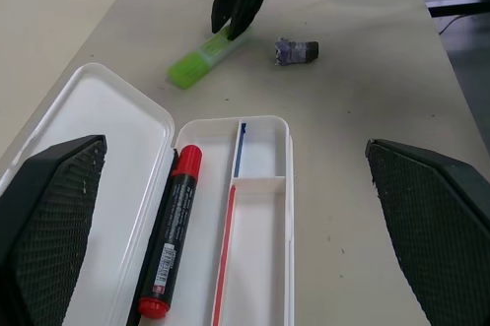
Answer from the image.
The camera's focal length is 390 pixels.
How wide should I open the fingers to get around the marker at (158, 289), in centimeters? 1.6
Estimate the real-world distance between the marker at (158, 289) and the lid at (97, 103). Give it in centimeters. 13.0
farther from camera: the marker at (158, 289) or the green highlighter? green highlighter
